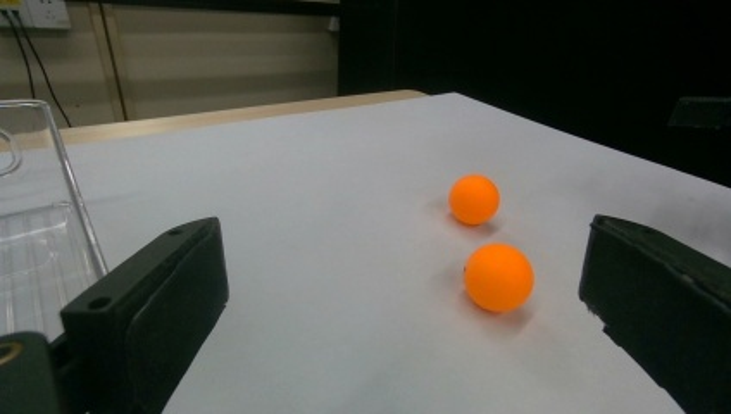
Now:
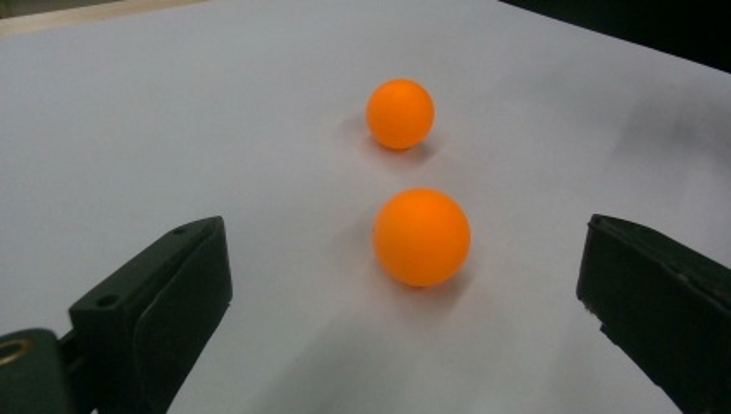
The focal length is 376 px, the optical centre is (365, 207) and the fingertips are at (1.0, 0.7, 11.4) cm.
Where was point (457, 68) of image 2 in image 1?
[512, 171]
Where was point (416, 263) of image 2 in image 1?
[497, 290]
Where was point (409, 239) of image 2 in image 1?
[493, 273]
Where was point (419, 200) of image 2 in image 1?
[498, 250]
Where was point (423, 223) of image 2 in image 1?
[502, 263]
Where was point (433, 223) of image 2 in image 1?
[509, 264]
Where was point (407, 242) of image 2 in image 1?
[491, 275]
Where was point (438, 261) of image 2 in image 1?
[511, 292]
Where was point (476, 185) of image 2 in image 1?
[532, 255]
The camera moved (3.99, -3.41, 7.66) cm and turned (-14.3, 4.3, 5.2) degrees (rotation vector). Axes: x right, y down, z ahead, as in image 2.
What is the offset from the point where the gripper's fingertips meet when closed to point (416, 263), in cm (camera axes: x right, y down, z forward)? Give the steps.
Match in image 1: (497, 290)
Lens distortion: small
Without the rotation = (497, 290) rotated by (14.3, -4.3, -5.2) degrees = (466, 184)
Parallax in y = 184 − 263 = -79 px
Pixels from centre = 184 − 207 = -23 px
Depth = (focal length × move down − pixels from centre × move ahead) ÷ parallax = (376 × (-3.41) − (-23) × 7.66) ÷ (-79) = (-1282.16 − (-176.18)) ÷ (-79) = -1105.98 ÷ (-79) = 14.0 cm
Right of the camera = (x − centre x) × depth ÷ focal length = (416 − 365) × 14.0 ÷ 376 = 1.9 cm
Down from the camera = (y − centre y) × depth ÷ focal length = (263 − 207) × 14.0 ÷ 376 = 2.1 cm
Offset = (right, down, depth) − fingertips = (1.9, 2.1, 14.0) − (1.0, 0.7, 11.4) = (0.9, 1.4, 2.6) cm
Would closing now pinch that exact spot? no
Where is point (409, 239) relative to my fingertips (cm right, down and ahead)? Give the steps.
Match in image 1: (493, 273)
Lens distortion: small
Without the rotation = (493, 273) rotated by (14.3, -4.3, -5.2) degrees = (462, 168)
Parallax in y = 168 − 239 = -71 px
Pixels from centre = 168 − 207 = -39 px
Depth = (focal length × move down − pixels from centre × move ahead) ÷ parallax = (376 × (-3.41) − (-39) × 7.66) ÷ (-71) = (-1282.16 − (-298.74)) ÷ (-71) = -983.42 ÷ (-71) = 13.9 cm
Right of the camera = (x − centre x) × depth ÷ focal length = (409 − 365) × 13.9 ÷ 376 = 1.6 cm
Down from the camera = (y − centre y) × depth ÷ focal length = (239 − 207) × 13.9 ÷ 376 = 1.2 cm
Offset = (right, down, depth) − fingertips = (1.6, 1.2, 13.9) − (1.0, 0.7, 11.4) = (0.6, 0.5, 2.5) cm
Would closing now pinch that exact spot? no
